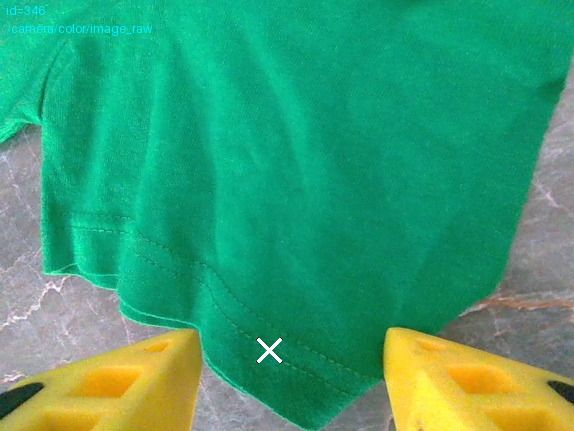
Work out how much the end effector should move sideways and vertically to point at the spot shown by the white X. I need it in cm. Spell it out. one centimetre to the left; one centimetre down
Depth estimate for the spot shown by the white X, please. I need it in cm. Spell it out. eleven centimetres
